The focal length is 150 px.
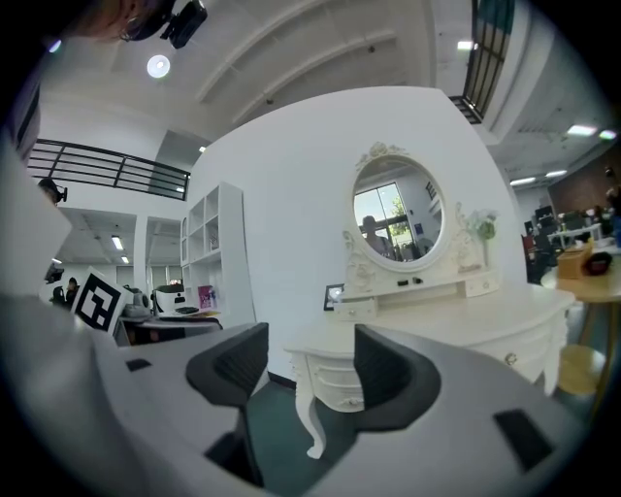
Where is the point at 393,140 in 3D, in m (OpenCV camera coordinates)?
(0.486, -0.647, 0.683)

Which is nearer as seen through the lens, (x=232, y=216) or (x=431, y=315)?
(x=431, y=315)

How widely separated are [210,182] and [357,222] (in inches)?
85.49

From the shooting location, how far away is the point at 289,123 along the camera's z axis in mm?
1096

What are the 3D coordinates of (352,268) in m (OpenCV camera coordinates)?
(0.216, 0.099, 0.746)

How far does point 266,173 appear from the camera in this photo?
1182 millimetres

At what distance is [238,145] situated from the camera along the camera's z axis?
4.888 ft

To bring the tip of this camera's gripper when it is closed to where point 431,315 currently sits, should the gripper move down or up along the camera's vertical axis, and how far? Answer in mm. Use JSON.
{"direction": "down", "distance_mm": 176}

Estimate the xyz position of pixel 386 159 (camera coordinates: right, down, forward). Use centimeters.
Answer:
(41.5, -49.5, 68.2)

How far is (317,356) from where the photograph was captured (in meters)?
0.373

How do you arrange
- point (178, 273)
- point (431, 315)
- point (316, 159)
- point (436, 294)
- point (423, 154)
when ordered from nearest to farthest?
point (431, 315) < point (436, 294) < point (423, 154) < point (316, 159) < point (178, 273)

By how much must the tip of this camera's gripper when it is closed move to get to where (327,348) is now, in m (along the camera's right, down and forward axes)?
(0.053, 0.230, 0.262)

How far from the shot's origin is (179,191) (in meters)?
2.454

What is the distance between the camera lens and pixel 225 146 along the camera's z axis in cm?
168.1

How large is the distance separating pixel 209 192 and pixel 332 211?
1184 millimetres

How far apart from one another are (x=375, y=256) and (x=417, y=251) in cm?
21.6

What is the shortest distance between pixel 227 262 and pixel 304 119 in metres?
1.356

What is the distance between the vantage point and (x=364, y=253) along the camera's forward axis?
71.6 centimetres

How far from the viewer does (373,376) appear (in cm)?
6.4

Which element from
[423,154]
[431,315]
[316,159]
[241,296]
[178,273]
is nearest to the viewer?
[431,315]

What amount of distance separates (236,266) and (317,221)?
0.758 meters

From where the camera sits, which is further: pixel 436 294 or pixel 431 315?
pixel 436 294

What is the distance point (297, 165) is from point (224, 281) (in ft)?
3.411

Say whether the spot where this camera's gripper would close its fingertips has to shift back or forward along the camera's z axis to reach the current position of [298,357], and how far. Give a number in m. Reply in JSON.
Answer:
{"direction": "forward", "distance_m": 0.307}

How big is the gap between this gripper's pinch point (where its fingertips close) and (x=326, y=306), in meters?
0.723

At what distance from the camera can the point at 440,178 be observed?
1.758ft

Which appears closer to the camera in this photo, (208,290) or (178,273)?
(208,290)
